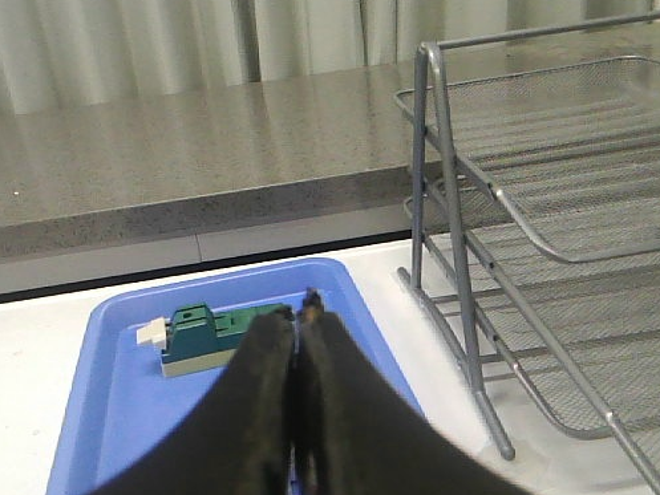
Q: What is the distance between the camera and pixel (150, 374)?
A) 10.6 in
B) 23.2 in
C) 15.7 in
D) 7.2 in
A: B
Q: how far away is pixel (237, 82) from the camera in this shot
A) 50.2 in
B) 103.9 in
A: A
Q: Quick one: depth of pixel (60, 106)?
A) 50.6 in
B) 25.3 in
A: A
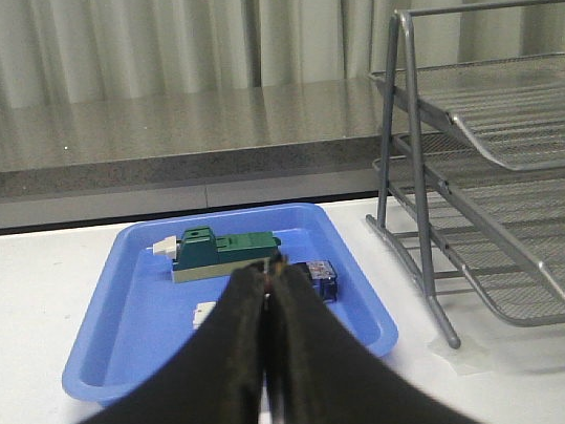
Q: What is the distance between the camera and pixel (217, 422)?
A) 2.5 in
B) 1.6 in
A: A
Q: how far away is pixel (225, 310) from the camera in this shot
A) 3.9 in
B) 7.1 in
A: A
Q: Quick one: depth of pixel (72, 6)?
A) 47.6 in
B) 32.1 in
C) 70.6 in
A: A
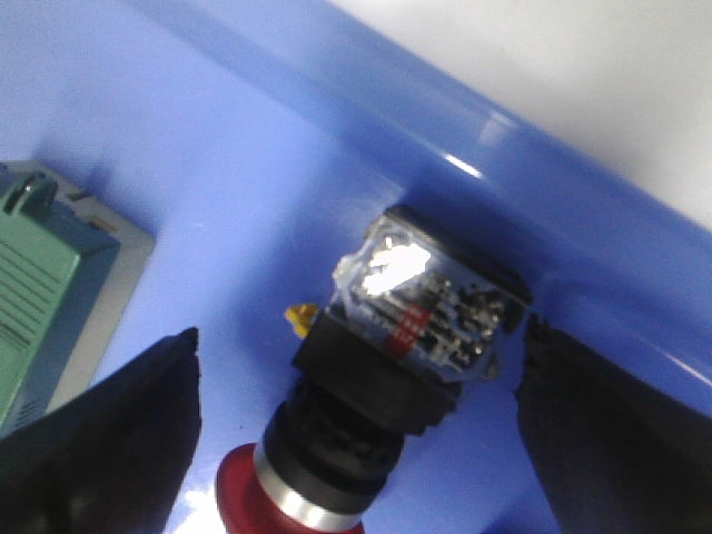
Q: What is the distance between the camera and pixel (178, 19)?
A) 8.5 in
B) 13.9 in
C) 5.3 in
A: C
Q: how far away is pixel (555, 144) from the camera in this shot
A) 7.5 in
B) 3.9 in
A: B
Q: Quick one: depth of pixel (7, 207)?
A) 2.5 in
B) 10.5 in
C) 21.8 in
D) 5.1 in
A: D
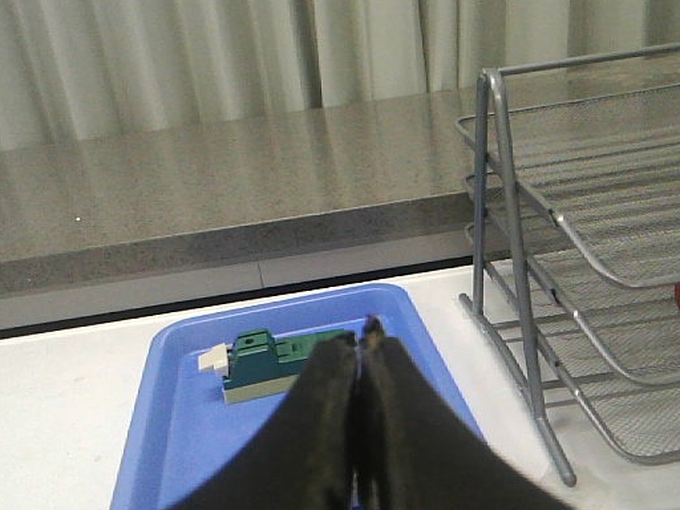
Q: What is the distance between the camera and pixel (332, 88)?
A) 18.0 in
B) 50.9 in
C) 10.7 in
D) 30.3 in
A: B
Q: how far away is pixel (266, 215) from the camera in this shot
A) 29.9 in
B) 55.4 in
A: A
Q: Quick one: depth of pixel (312, 426)?
A) 6.4 in
B) 3.5 in
A: B
